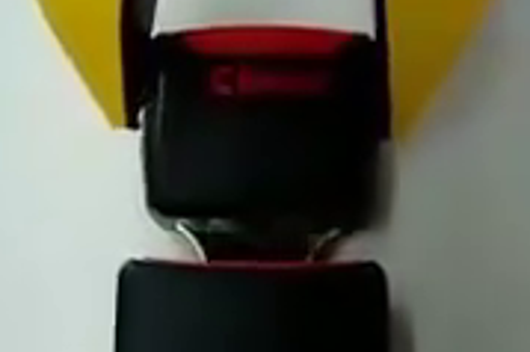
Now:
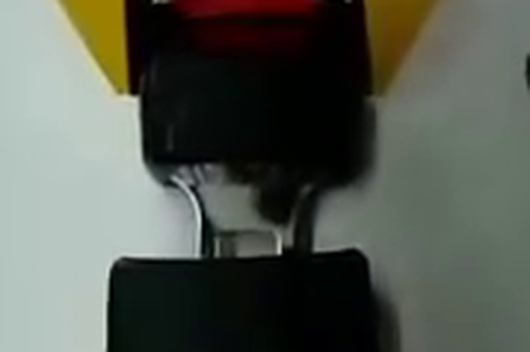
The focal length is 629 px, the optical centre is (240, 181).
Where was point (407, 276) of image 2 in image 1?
out of view
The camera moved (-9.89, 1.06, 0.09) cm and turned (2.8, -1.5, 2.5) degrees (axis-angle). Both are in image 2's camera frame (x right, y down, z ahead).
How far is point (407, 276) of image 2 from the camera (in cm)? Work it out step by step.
Match in image 1: out of view, so can't triangulate
Depth ≈ 14.2 cm
